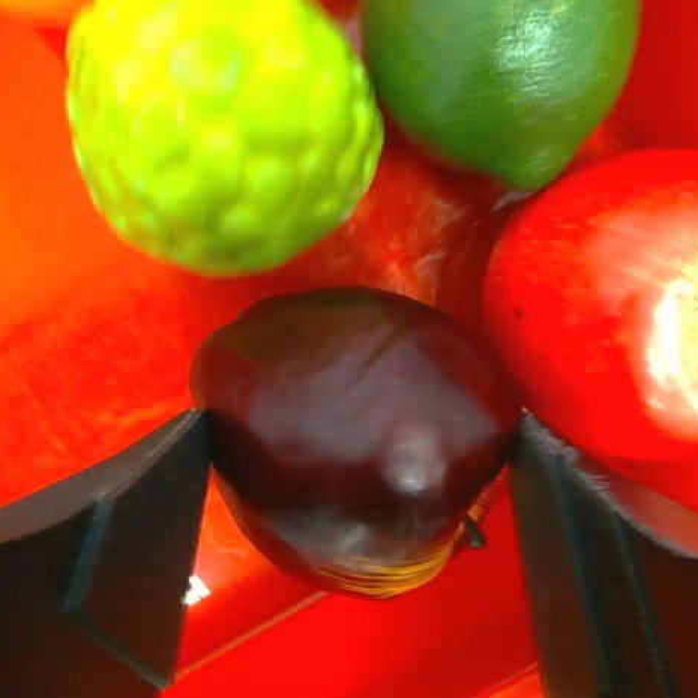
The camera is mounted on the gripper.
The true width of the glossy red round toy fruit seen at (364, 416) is 2.9 inches.
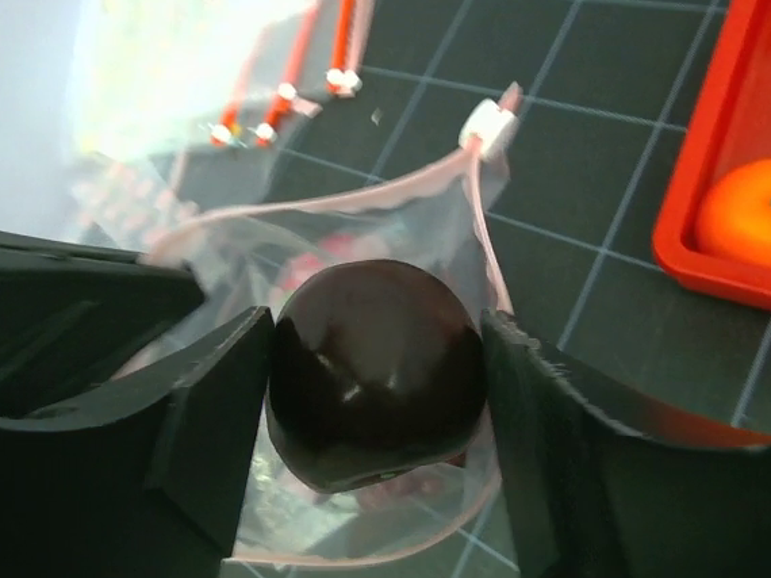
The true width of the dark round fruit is 2.2 inches.
